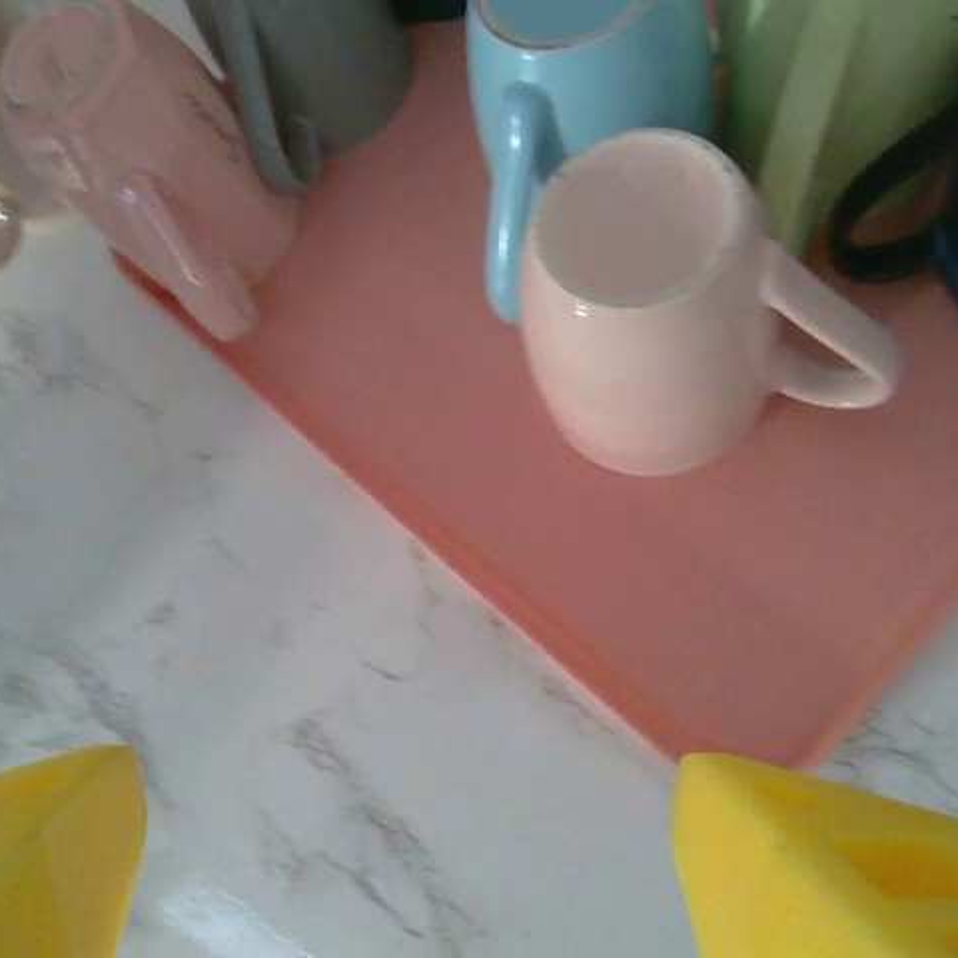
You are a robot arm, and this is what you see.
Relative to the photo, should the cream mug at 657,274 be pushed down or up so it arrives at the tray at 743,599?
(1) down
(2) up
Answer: 1
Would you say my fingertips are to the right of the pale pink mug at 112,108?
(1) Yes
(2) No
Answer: 1
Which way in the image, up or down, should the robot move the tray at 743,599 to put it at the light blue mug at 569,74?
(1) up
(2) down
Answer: 1
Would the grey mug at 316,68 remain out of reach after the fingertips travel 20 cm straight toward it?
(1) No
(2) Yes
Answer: 2
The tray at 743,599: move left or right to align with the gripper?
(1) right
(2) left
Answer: 2
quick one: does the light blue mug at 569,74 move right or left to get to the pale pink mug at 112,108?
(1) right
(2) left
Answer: 2
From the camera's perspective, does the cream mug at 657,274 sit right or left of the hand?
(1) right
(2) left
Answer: 1
